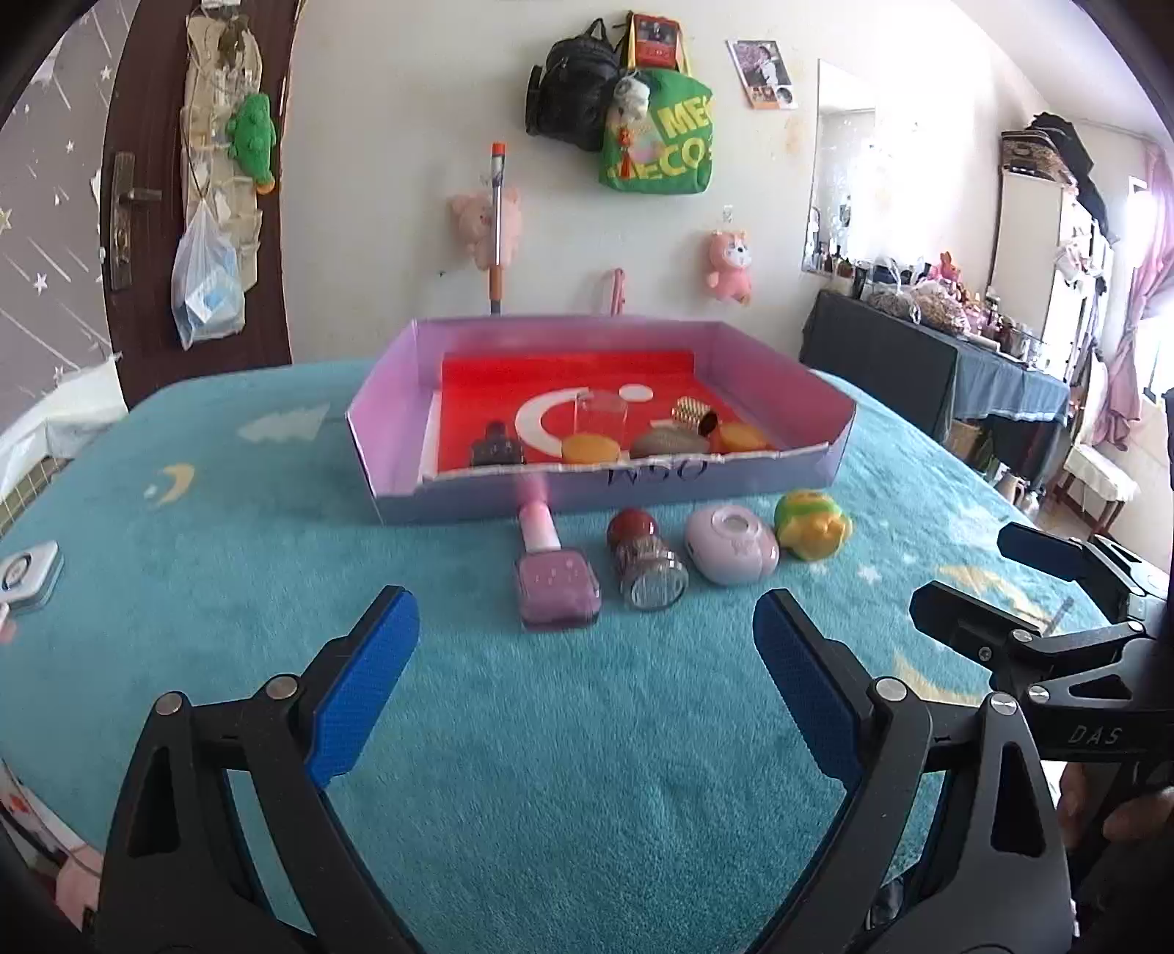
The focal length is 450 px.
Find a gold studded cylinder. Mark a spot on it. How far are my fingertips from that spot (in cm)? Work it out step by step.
Where the fingertips would meet: at (582, 586), depth ≈ 13.1 cm
Gold studded cylinder: at (690, 412), depth ≈ 33.9 cm
Ahead = object depth − fingertip depth = 33.9 − 13.1 = 20.8 cm
Right of the fingertips ≈ 8.2 cm
Down from the fingertips ≈ -7.8 cm
Straight-line distance = √(ahead² + right² + down²) = √(20.8² + 8.2² + (-7.8)²) = 23.7 cm
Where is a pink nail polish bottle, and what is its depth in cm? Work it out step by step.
Pixel: (556, 581)
Opposite edges: (516, 569), (587, 561)
Size in pixels = √((587 − 516)² + (569 − 561)²) = 71 px
Actual size ≈ 3.1 cm
Depth = focal length × actual size / size in pixels = 450 × 3.1 / 71 = 19.6 cm
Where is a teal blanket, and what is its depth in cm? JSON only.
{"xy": [617, 783], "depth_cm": 12.7}
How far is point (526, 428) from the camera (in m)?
0.347
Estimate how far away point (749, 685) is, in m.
0.163
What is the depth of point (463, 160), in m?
1.043
